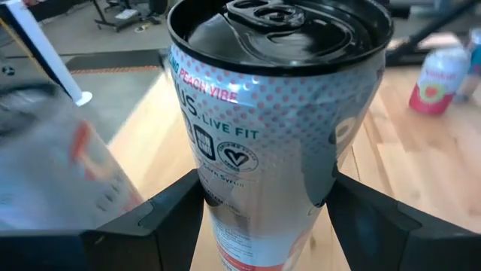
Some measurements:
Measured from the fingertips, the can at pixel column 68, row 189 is 98 mm away.
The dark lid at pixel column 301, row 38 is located 64 mm from the end effector's fingertips.
